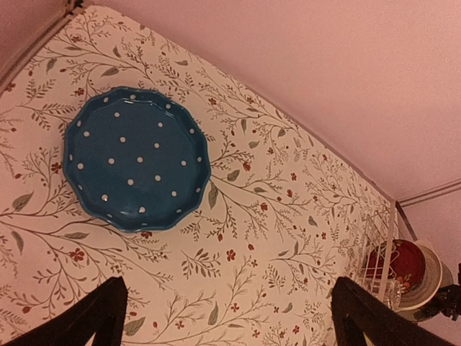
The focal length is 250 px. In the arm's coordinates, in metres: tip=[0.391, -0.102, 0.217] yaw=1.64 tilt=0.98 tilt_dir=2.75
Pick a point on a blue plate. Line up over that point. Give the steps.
Blue plate: pixel (138, 171)
Where the gripper would land: (128, 271)
Gap right in the image ≈ -0.001 m
Gap up in the image ≈ 0.124 m
Image right, in the arm's axes = (cos(yaw), sin(yaw)) = (cos(1.64), sin(1.64)) = (-0.069, 0.998)
Image up, in the arm's axes = (-sin(yaw), cos(yaw)) = (-0.998, -0.069)
Move = gap right · image right + gap up · image up = -0.001 · (-0.069, 0.998) + 0.124 · (-0.998, -0.069) = (-0.124, -0.010) m
New position = tip + move = (0.391, -0.102) + (-0.124, -0.010) = (0.267, -0.112) m
Length of the move = √((-0.124)² + (-0.010)²) = 0.124 m
Lined up before moving (within 0.02 m)? 0.124 ≥ 0.02, so no
